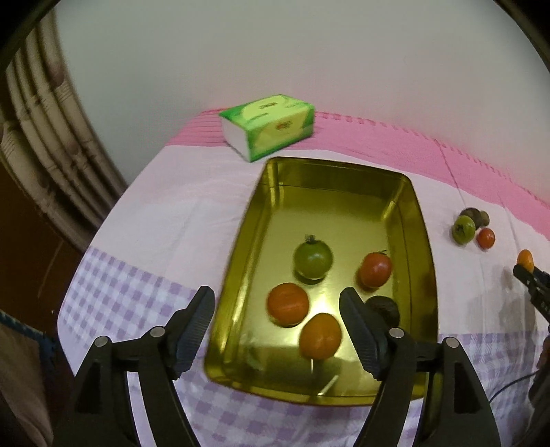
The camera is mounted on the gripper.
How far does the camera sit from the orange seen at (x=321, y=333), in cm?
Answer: 14.7
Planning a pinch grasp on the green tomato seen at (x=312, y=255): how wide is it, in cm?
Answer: 3.6
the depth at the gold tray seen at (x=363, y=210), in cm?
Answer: 24.3
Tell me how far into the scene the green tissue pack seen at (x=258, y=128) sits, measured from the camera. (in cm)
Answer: 27.2
